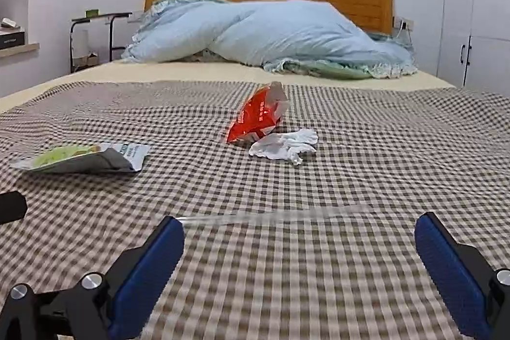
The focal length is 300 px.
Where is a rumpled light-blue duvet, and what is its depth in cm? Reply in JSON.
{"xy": [273, 34], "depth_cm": 118.6}
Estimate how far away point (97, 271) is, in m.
0.17
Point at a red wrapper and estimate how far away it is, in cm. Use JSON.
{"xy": [259, 115], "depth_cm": 44.1}
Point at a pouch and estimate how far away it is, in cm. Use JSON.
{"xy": [83, 159], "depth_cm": 27.7}
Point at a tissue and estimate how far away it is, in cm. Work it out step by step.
Pixel: (285, 146)
Endpoints: (249, 154), (316, 144)
Span in pixels = √((316 - 249)² + (154 - 144)²) = 68 px
Actual span ≈ 9.5 cm
Depth = focal length · actual span / span in pixels = 300 · 9.5 / 68 = 41.9 cm
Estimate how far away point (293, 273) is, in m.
0.20
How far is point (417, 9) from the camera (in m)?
1.92
